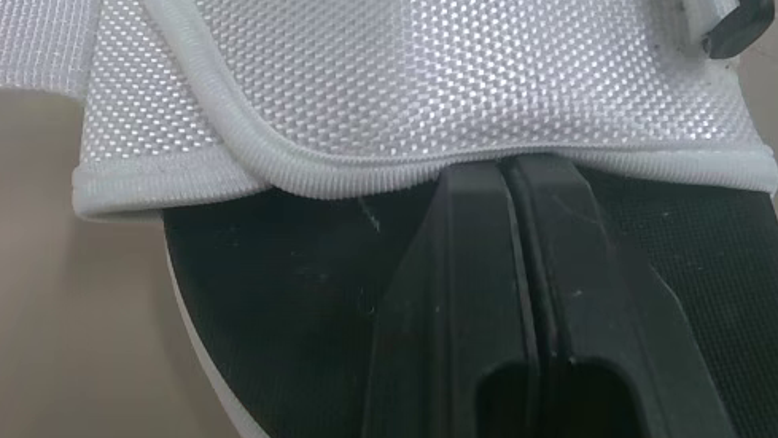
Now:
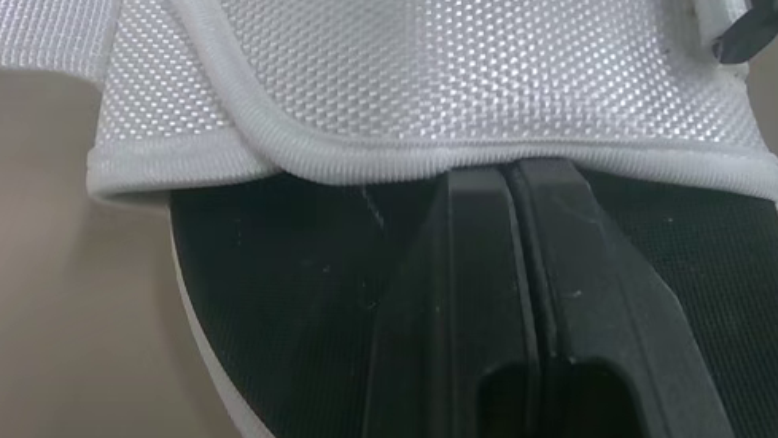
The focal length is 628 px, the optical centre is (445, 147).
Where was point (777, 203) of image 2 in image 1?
[771, 194]
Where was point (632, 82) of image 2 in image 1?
[621, 83]
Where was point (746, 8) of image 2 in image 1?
[734, 4]
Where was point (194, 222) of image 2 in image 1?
[189, 238]
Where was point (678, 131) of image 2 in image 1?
[669, 130]
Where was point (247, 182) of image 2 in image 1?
[238, 198]
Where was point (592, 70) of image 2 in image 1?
[581, 74]
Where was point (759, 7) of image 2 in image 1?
[747, 4]
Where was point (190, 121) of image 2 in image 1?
[177, 138]
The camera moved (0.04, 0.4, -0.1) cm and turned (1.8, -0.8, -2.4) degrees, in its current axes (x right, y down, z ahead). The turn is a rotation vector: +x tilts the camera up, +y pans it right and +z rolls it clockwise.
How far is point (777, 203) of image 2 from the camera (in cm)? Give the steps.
In image 1: (771, 194)
Lens distortion: small
With the camera's turn undone = (771, 194) rotated by (-1.8, 0.8, 2.4) degrees = (781, 228)
Parallax in y = 228 - 203 = 25 px
Pixels from centre = 228 - 147 = 81 px
Depth = (focal length · move down - pixels from centre · move ahead) / parallax = (628 · 0.4 - 81 · (-0.1)) / 25 = (251.2 - (-8.1)) / 25 = 259.3 / 25 = 10.4 cm
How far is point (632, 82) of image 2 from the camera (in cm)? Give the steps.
In image 1: (621, 83)
Lens distortion: small
With the camera's turn undone = (621, 83) rotated by (-1.8, 0.8, 2.4) degrees = (632, 110)
Parallax in y = 110 - 82 = 28 px
Pixels from centre = 110 - 147 = -37 px
Depth = (focal length · move down - pixels from centre · move ahead) / parallax = (628 · 0.4 - (-37) · (-0.1)) / 28 = (251.2 - 3.7) / 28 = 247.5 / 28 = 8.8 cm
